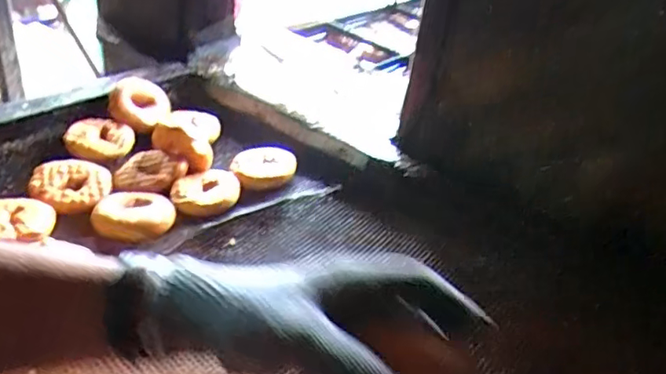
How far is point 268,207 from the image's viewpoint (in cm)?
86.6

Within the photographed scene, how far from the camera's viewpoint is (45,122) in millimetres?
938

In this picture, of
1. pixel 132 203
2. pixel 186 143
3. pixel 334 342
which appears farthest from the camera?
pixel 186 143

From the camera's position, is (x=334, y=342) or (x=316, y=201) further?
(x=316, y=201)

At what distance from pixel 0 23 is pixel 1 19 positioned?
0.02 metres

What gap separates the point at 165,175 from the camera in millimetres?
886

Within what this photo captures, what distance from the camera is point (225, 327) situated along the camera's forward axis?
299 mm

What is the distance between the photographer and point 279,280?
0.32m

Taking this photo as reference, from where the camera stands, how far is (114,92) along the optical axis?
1.06 meters

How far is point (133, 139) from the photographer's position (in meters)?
0.97

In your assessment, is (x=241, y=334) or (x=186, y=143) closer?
(x=241, y=334)

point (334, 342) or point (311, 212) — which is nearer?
point (334, 342)

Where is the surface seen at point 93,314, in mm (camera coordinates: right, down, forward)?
(-137, 73, 325)

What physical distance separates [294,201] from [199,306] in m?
0.58

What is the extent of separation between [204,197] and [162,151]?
0.13 meters

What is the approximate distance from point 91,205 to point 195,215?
14.8 cm

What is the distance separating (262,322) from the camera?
11.36 inches

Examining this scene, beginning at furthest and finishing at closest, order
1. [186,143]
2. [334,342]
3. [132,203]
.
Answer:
[186,143], [132,203], [334,342]

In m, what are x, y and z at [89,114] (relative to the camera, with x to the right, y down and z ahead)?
(-0.432, -0.129, 1.013)

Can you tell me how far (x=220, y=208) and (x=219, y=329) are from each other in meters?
0.57

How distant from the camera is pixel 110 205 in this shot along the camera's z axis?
0.83m

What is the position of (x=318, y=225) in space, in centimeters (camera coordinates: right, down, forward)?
(-2.4, 6.0, 89.8)

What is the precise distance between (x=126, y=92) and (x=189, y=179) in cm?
29.4
